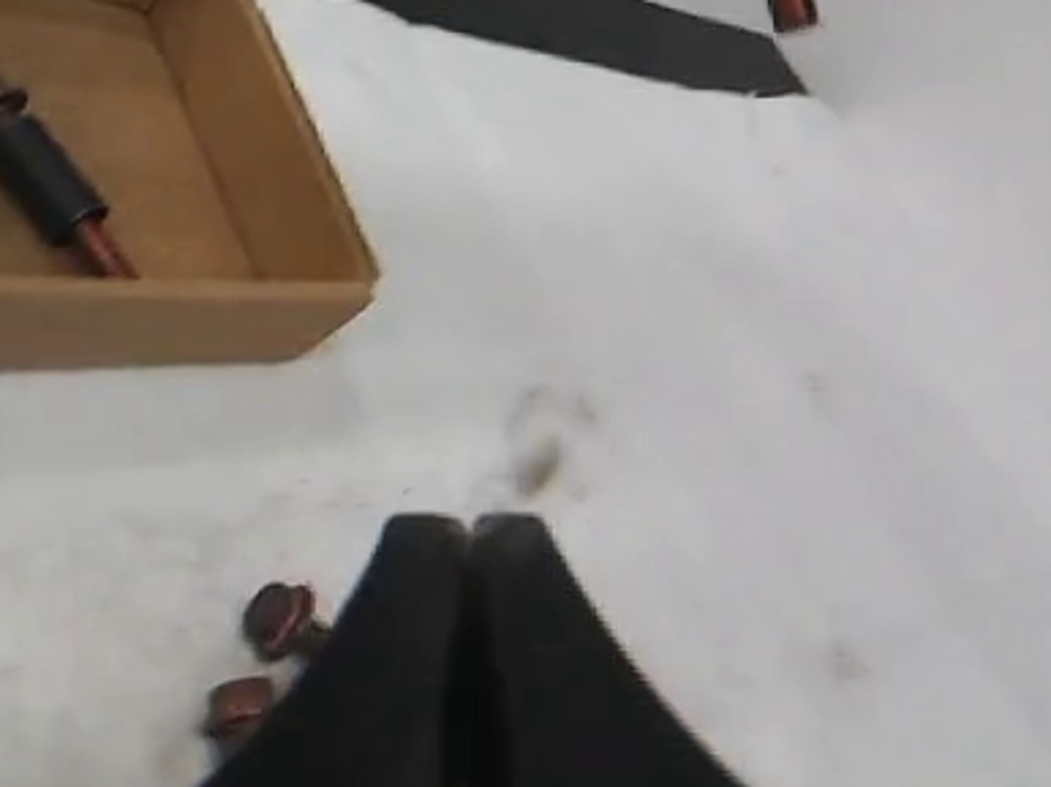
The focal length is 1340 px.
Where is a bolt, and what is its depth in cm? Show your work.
Location: (281, 627)
Opposite edges: (285, 584), (285, 657)
Size in the image = 657 - 584 = 73 px
True size: about 1.7 cm
Distance from the camera = focal length * true size / size in the image = 1340 * 1.7 / 73 = 31.2 cm
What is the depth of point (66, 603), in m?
0.305
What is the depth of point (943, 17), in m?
0.799
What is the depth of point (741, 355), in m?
0.577
